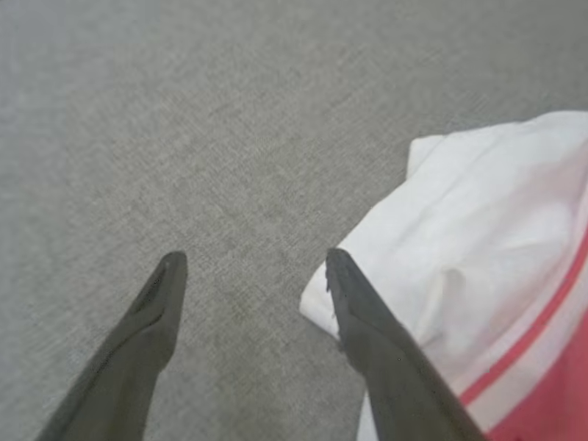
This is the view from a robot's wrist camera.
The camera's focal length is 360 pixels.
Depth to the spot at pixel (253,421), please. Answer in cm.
The depth is 11.7 centimeters.
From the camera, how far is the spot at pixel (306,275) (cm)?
The camera is 13.7 centimeters from the spot at pixel (306,275).
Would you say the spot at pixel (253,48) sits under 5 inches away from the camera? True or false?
false
